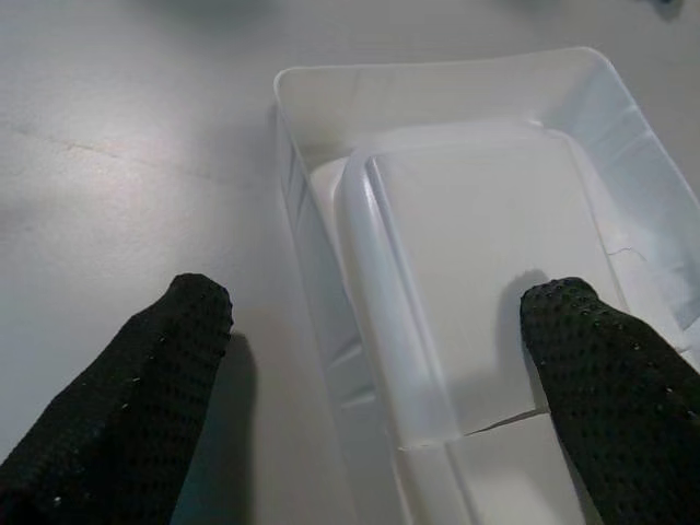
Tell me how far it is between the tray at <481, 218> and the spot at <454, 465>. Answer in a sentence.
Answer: That's roughly 5.5 centimetres.
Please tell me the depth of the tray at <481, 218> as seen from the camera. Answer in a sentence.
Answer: The depth is 10.5 centimetres.
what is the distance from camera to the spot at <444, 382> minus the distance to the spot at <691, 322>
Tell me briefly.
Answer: Close to -3.4 centimetres.
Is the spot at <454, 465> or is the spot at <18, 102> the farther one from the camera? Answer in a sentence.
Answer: My answer is the spot at <18, 102>.
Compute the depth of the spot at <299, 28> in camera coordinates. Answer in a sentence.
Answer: It's 15.6 centimetres away.
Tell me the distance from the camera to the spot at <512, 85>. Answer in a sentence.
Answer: It's roughly 13.5 centimetres from the lens.
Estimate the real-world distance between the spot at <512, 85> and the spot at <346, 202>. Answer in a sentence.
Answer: I get 7.3 centimetres.
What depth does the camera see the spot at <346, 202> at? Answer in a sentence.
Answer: The depth is 10.3 centimetres.
